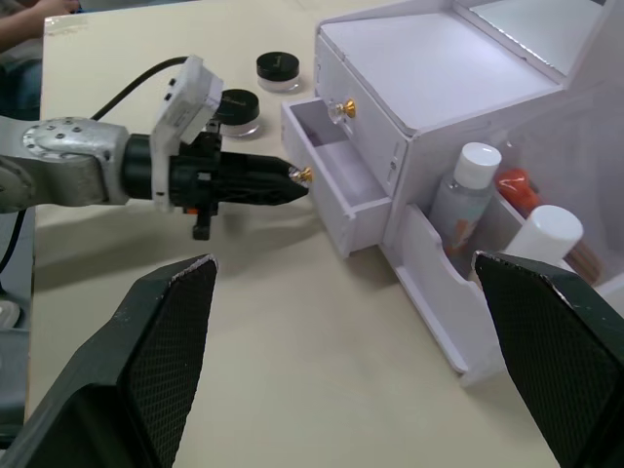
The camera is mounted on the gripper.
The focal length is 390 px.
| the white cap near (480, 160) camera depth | 8.8 in |
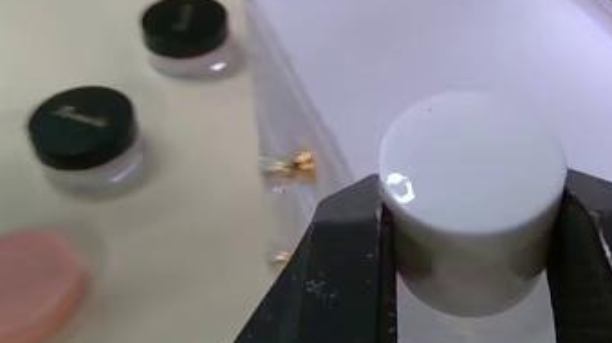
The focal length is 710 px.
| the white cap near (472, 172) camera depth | 3.5 in |
